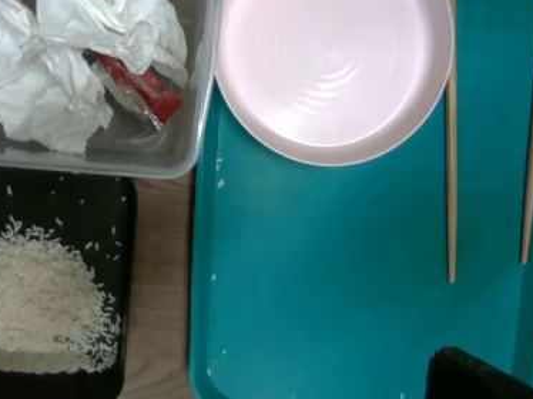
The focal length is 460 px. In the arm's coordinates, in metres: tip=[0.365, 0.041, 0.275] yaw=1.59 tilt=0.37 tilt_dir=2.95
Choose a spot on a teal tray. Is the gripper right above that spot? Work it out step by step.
Teal tray: at (328, 307)
Where the gripper would land: (180, 211)
Gap right in the image ~ 0.125 m
Gap up in the image ~ -0.082 m
Image right, in the arm's axes = (cos(yaw), sin(yaw)) = (cos(1.59), sin(1.59)) = (-0.019, 1.000)
Image up, in the arm's axes = (-sin(yaw), cos(yaw)) = (-1.000, -0.019)
Move = gap right * image right + gap up * image up = 0.125 * (-0.019, 1.000) + (-0.082) * (-1.000, -0.019) = (0.080, 0.127) m
Target = tip + move = (0.365, 0.041) + (0.080, 0.127) = (0.445, 0.168) m
Length of the move = sqrt(0.080**2 + 0.127**2) = 0.150 m
Lined up (within 0.02 m)? 0.150 >= 0.02, so no
